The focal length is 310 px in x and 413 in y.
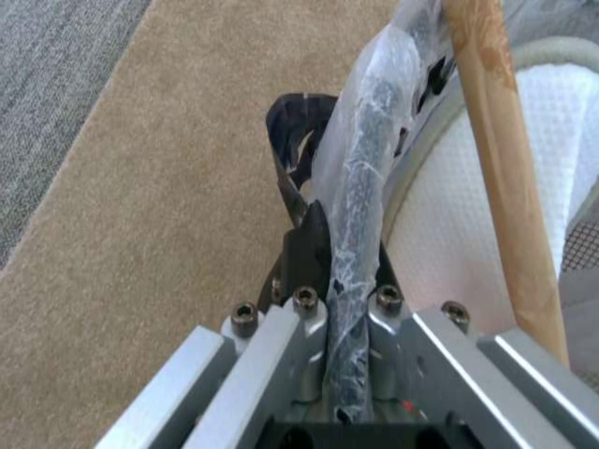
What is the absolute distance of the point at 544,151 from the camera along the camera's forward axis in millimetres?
136

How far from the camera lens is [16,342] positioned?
32.2 centimetres

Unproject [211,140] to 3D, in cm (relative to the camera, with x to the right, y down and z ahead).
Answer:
(-12.8, -9.3, 43.5)

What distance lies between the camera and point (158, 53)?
1.525 feet

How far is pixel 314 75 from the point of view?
50.5 centimetres

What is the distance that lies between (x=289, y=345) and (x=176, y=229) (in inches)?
13.55

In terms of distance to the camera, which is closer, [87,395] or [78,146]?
[87,395]

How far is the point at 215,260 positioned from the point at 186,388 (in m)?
0.33

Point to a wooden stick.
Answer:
(500,156)

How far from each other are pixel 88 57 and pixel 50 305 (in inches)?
11.00

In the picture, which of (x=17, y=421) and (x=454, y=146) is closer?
(x=454, y=146)

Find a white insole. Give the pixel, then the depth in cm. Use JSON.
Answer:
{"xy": [462, 206], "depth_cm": 15.0}

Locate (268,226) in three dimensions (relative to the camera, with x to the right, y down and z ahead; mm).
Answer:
(-43, 0, 410)

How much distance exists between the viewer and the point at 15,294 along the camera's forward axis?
1.099 ft

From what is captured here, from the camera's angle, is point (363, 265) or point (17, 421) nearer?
point (363, 265)

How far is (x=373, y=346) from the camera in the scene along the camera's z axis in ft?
0.33

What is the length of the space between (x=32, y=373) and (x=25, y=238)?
120mm

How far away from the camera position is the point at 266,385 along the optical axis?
6.9 centimetres

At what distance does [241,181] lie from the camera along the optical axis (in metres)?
0.42
